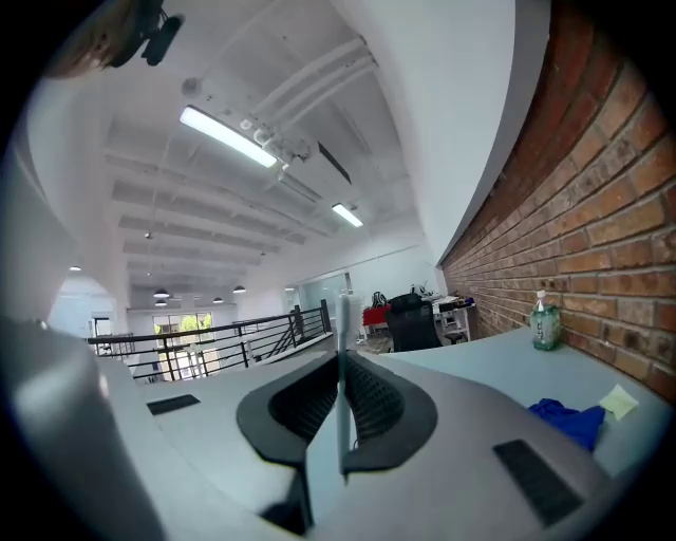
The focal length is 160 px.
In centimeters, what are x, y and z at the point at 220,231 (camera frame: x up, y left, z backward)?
(117.9, 365.7, -406.4)

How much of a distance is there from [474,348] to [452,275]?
227.4 cm

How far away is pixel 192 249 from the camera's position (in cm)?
438.3

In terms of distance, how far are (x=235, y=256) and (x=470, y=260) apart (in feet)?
22.564

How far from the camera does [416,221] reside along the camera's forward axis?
4.138 metres

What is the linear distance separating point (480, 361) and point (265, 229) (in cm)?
505.5

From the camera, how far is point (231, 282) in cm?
620.2

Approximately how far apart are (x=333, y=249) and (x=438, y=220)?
13.031 ft

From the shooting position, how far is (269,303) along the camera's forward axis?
224.64 inches

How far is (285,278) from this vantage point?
6005 mm

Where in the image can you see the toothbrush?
(341, 348)

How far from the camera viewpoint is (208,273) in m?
5.735

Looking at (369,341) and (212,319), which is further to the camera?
(212,319)

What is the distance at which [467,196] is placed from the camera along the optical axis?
2.135 ft

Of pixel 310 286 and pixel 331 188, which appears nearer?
pixel 331 188

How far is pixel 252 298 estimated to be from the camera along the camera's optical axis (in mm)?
6192

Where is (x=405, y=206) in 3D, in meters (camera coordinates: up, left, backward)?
(1.766, -1.725, -4.033)

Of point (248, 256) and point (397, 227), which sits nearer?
point (397, 227)
